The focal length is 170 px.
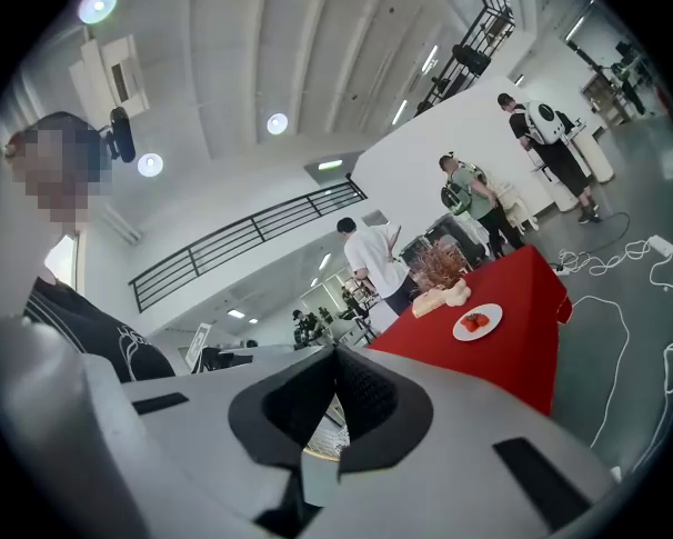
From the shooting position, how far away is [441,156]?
2311 mm

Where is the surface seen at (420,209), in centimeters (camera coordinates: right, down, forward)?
(175.5, -124.9, 317.2)

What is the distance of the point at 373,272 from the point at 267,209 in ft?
10.351

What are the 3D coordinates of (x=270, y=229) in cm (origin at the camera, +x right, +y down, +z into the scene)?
(-144.2, -86.7, 346.1)

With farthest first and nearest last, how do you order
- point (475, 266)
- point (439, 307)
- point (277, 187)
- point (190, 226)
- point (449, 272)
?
1. point (277, 187)
2. point (190, 226)
3. point (475, 266)
4. point (439, 307)
5. point (449, 272)

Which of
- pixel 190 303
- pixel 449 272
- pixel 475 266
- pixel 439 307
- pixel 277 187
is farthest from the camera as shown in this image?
pixel 277 187

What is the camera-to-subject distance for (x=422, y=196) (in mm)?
2989

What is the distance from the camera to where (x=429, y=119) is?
211.8 centimetres

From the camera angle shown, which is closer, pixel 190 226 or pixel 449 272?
pixel 449 272

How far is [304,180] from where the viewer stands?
411.9cm

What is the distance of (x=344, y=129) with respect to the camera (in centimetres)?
485.3

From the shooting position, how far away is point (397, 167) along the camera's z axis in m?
3.155

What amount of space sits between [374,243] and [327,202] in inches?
117.32

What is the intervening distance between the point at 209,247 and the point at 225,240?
37.4cm

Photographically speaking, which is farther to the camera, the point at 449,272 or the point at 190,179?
the point at 190,179

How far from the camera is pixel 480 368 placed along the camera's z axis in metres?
0.254

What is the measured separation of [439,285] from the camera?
57.3 centimetres

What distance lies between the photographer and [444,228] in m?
2.487

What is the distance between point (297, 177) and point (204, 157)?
265.2 centimetres

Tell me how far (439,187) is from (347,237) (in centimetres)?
233.5

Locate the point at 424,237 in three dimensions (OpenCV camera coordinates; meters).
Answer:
(1.711, -0.618, 2.995)

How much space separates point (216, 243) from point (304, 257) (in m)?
2.042

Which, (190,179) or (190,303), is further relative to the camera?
(190,179)
